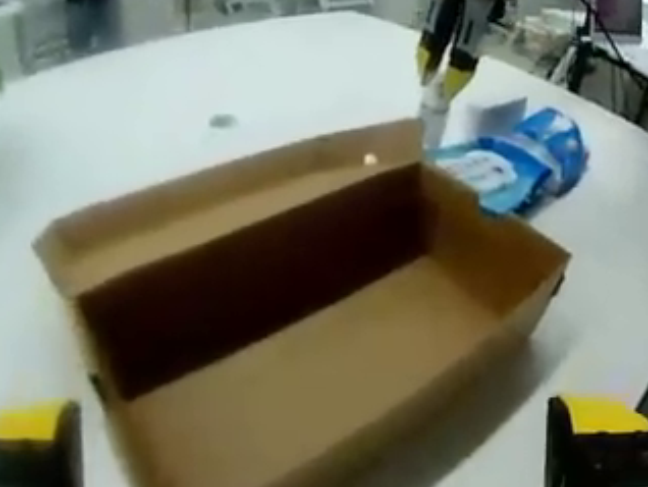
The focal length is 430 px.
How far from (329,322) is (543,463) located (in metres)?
0.194

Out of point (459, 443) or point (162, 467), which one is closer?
point (162, 467)

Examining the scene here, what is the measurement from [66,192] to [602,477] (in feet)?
1.794

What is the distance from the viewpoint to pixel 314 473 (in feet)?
0.588

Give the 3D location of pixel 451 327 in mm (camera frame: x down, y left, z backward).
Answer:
(67, -101, -329)

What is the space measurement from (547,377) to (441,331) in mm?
95

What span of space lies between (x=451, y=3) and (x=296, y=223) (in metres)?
0.284

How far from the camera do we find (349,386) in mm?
288

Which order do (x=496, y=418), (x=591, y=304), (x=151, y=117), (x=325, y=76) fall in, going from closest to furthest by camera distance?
1. (x=496, y=418)
2. (x=591, y=304)
3. (x=151, y=117)
4. (x=325, y=76)

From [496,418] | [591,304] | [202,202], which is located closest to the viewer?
[496,418]

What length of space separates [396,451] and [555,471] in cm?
18.6

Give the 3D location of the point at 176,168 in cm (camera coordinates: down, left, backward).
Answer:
(-9.0, 18.0, -49.8)

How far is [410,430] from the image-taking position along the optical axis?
9.67 inches

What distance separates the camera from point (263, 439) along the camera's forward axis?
25.5cm

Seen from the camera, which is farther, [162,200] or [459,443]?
[162,200]

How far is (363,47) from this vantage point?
900 mm

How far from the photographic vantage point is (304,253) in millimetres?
321

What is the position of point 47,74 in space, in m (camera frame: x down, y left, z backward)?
(-0.391, 0.656, -0.810)

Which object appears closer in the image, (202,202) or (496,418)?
(496,418)

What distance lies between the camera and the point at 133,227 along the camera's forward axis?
0.378m

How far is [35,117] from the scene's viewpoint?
62.4cm

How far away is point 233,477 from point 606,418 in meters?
0.218

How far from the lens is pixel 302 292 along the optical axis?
339 millimetres
